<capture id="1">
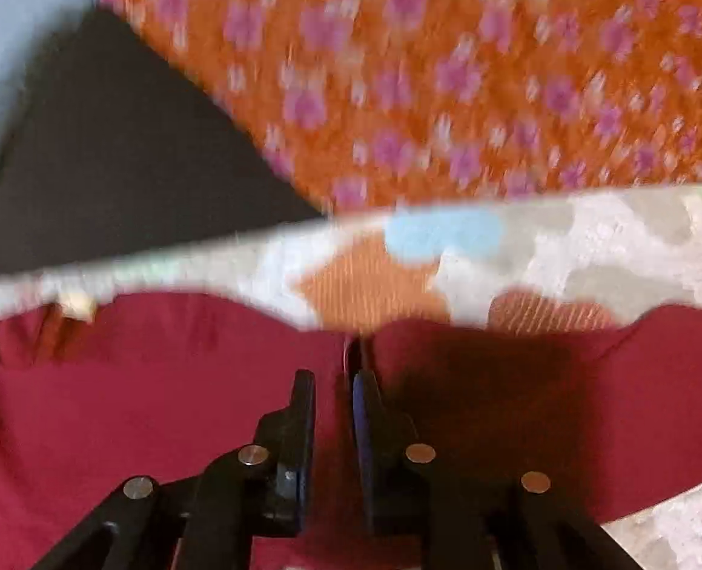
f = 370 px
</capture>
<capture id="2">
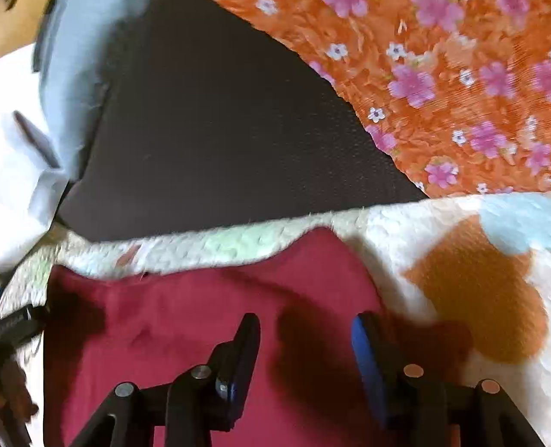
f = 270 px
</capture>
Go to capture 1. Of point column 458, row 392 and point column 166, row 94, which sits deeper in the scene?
Ranking point column 458, row 392 and point column 166, row 94 by depth, the farther comes out as point column 166, row 94.
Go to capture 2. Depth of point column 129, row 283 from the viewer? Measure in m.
From where the picture was taken, point column 129, row 283 is about 0.237 metres away.
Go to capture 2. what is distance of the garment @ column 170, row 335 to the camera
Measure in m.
From where the picture was taken, the garment @ column 170, row 335 is about 0.171 metres away.
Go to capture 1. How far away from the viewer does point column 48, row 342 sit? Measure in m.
The depth of point column 48, row 342 is 0.236 metres.
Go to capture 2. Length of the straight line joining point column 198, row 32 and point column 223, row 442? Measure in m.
Measured in 3D, the distance from point column 198, row 32 to point column 223, row 442 is 0.251 metres.
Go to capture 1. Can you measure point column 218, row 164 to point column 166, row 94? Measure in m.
Straight-line distance, point column 218, row 164 to point column 166, row 94: 0.073 metres.
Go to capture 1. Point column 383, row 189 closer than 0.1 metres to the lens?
no
